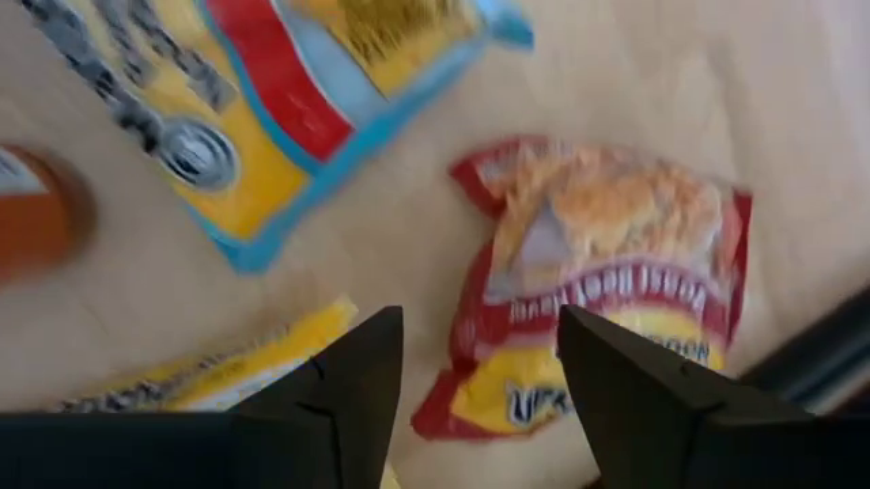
If I tell the robot to shift its gripper leftward in the camera frame, will that help it reach the blue-and-yellow flat packet @ (260, 124)?
Answer:
yes
If the two vertical halves of the frame changed places, would the part of the red-and-yellow crinkled snack bag @ (598, 273) be found to the left of the centre line?
Answer:
yes
In the camera image, with column numbers increasing leftward, does the blue-and-yellow flat packet @ (260, 124) have a smaller or larger column number than the gripper?
Answer:
larger
